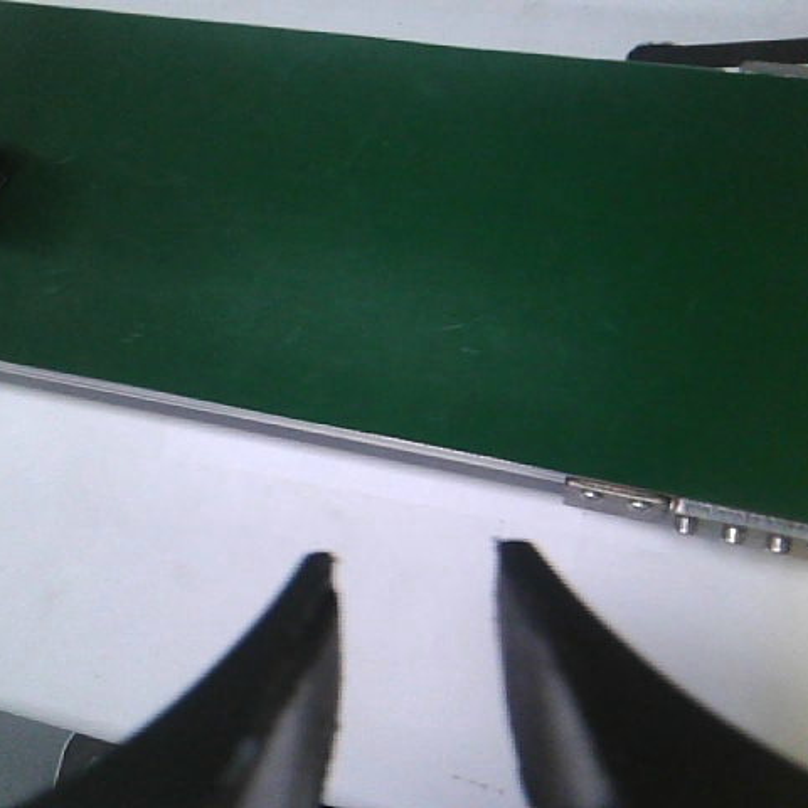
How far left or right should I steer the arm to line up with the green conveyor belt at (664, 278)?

The arm's lateral step to align the jaws with the green conveyor belt is 8.1 centimeters right.

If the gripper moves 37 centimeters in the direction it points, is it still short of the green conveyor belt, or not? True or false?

false

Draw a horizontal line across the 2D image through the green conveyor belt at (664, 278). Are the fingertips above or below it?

In the 2D image, the fingertips are below the green conveyor belt at (664, 278).

